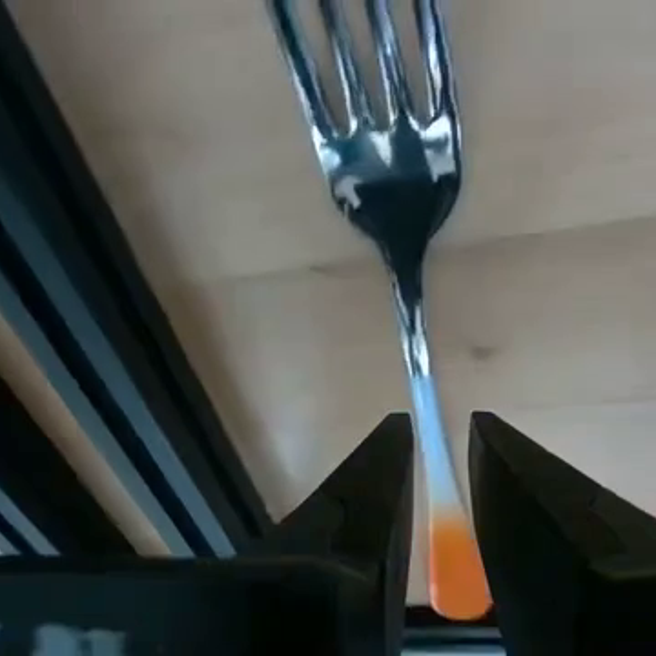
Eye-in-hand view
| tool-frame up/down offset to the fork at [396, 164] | Up by 4.8 centimeters |
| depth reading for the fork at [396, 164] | 10.8 centimeters |
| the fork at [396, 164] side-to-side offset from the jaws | Left by 0.6 centimeters |
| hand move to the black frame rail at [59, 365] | Left by 8.2 centimeters / up by 0.3 centimeters / forward by 2.6 centimeters |
